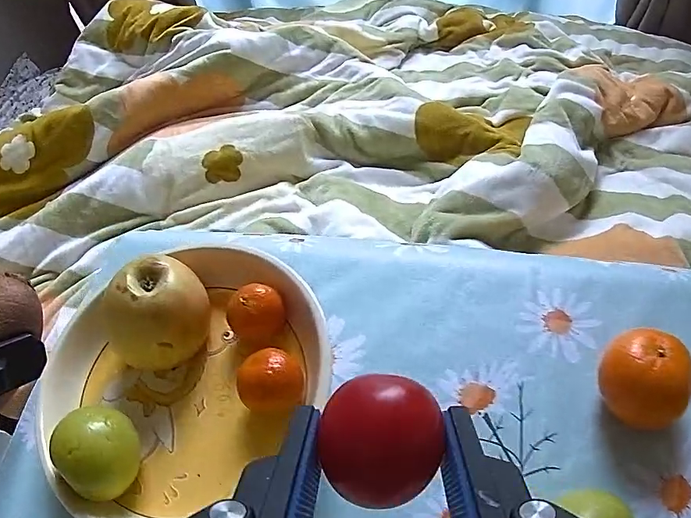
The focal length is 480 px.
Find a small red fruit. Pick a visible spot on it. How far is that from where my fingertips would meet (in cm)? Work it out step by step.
Where the fingertips would meet: pixel (380, 434), depth ≈ 12.9 cm
Small red fruit: pixel (382, 425), depth ≈ 10.4 cm
Ahead = object depth - fingertip depth = 10.4 - 12.9 = -2.5 cm
Right of the fingertips ≈ 0.0 cm
Down from the fingertips ≈ -0.9 cm
Total distance = √(ahead² + right² + down²) = √((-2.5)² + 0.0² + (-0.9)²) = 2.7 cm
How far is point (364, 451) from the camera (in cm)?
10.3
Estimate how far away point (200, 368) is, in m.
0.288
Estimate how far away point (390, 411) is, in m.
0.105
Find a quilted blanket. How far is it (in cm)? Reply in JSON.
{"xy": [390, 112], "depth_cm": 68.3}
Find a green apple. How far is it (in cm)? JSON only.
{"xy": [95, 443], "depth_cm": 21.1}
